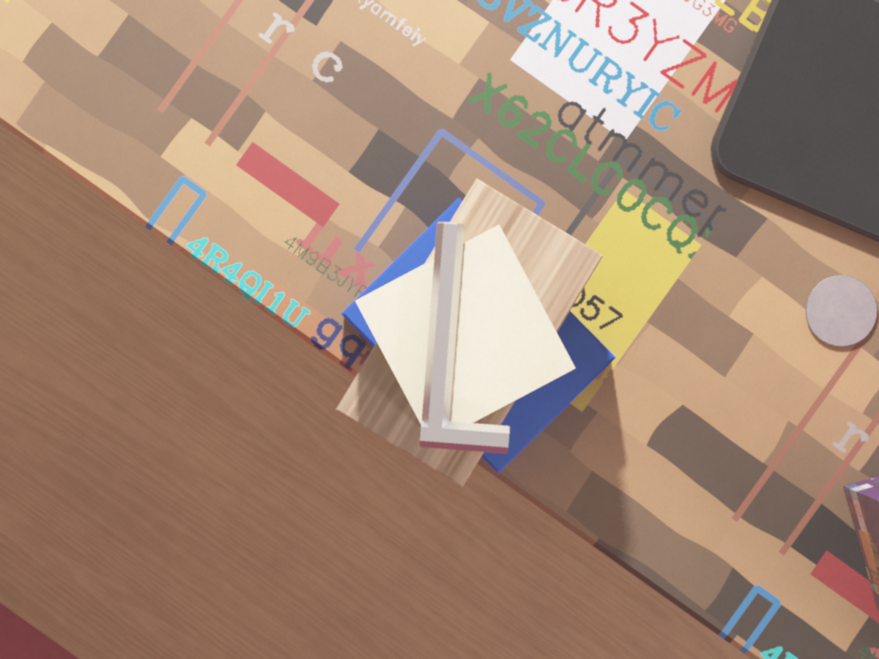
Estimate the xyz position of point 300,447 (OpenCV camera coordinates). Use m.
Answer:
(-0.094, 0.080, 1.932)

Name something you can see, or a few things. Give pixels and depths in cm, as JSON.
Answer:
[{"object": "hex key", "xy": [444, 356], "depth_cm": 85.1}]

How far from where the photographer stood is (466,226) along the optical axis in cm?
90.7

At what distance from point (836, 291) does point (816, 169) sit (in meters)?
0.043

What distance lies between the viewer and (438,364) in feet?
2.791

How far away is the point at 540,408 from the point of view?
0.954 meters

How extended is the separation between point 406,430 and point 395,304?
0.208ft

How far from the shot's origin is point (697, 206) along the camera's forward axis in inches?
38.86

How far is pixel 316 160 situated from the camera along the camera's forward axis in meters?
0.987

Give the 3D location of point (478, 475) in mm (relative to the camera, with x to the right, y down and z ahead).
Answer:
(27, 99, 1932)

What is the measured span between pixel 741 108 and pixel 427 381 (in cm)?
18.9

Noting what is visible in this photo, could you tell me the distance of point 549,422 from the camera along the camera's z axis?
0.955 meters

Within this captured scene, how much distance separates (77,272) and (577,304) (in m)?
0.990

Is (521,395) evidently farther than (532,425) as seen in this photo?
No

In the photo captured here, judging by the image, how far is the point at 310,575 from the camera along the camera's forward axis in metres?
1.932

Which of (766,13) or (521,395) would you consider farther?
(766,13)

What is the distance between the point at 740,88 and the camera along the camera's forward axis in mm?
979
